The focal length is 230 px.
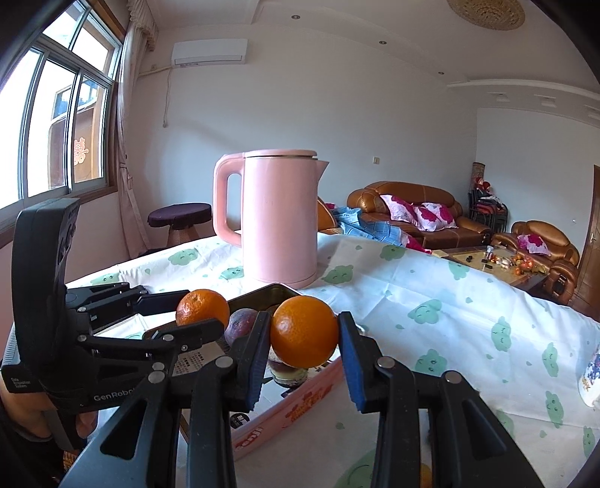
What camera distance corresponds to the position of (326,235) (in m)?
0.502

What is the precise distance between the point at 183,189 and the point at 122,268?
210.0 cm

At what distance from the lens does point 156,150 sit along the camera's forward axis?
6.013 feet

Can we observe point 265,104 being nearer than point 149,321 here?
No

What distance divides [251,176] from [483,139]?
4.892 m

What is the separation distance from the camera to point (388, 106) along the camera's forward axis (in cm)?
243.6

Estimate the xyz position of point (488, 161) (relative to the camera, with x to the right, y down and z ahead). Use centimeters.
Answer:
(348.8, -183.4, 299.1)

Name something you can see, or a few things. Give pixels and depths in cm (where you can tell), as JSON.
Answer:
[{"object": "mug", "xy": [593, 372]}, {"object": "purple passion fruit", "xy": [242, 323], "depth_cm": 23.0}]

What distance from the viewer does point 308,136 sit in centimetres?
232.5

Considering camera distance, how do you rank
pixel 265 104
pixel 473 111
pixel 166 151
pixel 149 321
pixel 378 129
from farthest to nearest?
pixel 473 111 → pixel 378 129 → pixel 265 104 → pixel 166 151 → pixel 149 321

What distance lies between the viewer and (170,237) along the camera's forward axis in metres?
1.803

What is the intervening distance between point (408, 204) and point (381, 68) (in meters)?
1.978

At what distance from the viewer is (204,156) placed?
80.82 inches

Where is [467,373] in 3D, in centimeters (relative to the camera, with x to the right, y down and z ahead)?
(20.4, 14.3, 20.5)

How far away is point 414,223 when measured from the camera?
2260mm

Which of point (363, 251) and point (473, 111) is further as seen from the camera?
point (473, 111)

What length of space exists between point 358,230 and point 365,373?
1255mm

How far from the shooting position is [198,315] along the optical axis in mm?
159
